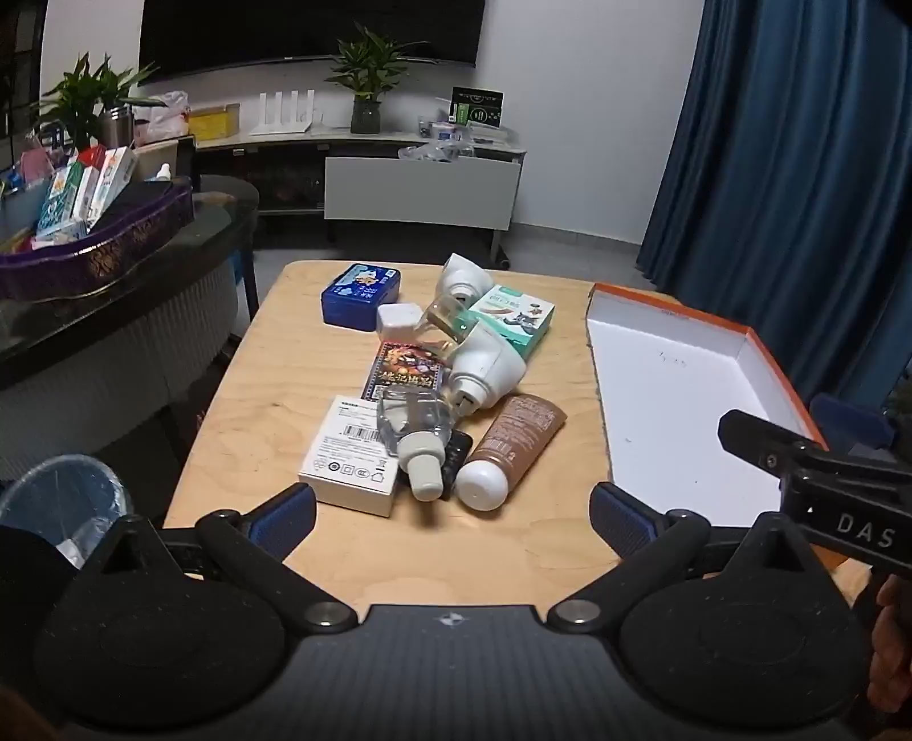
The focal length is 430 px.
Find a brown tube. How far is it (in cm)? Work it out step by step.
Position in the image: (511, 450)
Edge pixels: (484, 435), (528, 469)
Span in pixels = √((528 − 484)² + (469 − 435)²) = 56 px
Real span ≈ 3.7 cm
Depth = focal length × real span / span in pixels = 430 × 3.7 / 56 = 28.4 cm
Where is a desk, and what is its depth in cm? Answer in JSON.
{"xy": [239, 422], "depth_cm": 29.5}
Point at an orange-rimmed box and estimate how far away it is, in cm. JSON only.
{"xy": [695, 411], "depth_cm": 37.5}
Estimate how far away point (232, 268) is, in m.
0.646
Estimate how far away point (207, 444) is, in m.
0.273
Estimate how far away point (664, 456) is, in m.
0.322
